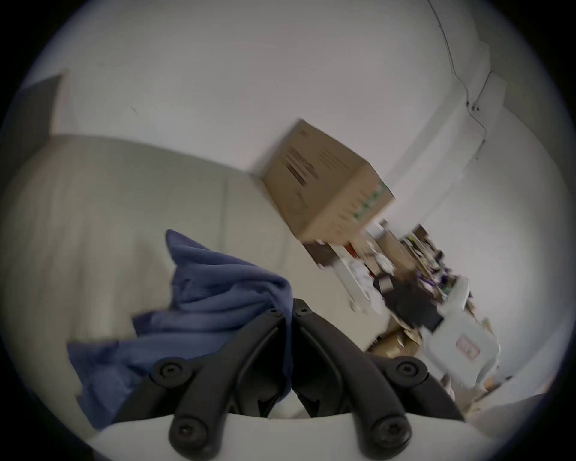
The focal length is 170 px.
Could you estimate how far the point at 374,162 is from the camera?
1.466 meters

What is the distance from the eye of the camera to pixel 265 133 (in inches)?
37.12

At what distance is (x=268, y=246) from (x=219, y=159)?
0.665 metres

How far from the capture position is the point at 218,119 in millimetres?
752

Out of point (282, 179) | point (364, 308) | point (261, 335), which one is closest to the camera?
point (261, 335)

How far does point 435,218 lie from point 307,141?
7.990 ft

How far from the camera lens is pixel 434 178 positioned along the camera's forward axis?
184.7cm

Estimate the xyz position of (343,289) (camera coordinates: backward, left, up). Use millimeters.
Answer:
(-749, -263, -274)

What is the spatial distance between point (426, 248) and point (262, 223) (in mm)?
2396

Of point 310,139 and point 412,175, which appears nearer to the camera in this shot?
point 310,139

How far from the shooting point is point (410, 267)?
4.215 ft

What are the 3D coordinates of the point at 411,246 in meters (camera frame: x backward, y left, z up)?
(-1.813, -1.570, -0.195)

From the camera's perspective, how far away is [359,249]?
118.0cm

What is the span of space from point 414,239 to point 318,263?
2.086 metres

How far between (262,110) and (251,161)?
345 millimetres

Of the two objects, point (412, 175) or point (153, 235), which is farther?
point (412, 175)

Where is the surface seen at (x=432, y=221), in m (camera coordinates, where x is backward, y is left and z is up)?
(-2.009, -2.208, 0.158)

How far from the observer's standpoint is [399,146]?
1380 mm

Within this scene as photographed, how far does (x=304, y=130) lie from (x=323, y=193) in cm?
46.0

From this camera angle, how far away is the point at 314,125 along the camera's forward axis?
3.336ft

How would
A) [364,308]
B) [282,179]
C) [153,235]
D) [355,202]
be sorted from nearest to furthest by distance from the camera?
1. [153,235]
2. [364,308]
3. [355,202]
4. [282,179]

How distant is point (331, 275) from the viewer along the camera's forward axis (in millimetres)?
771

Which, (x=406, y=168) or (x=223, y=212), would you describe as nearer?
(x=223, y=212)
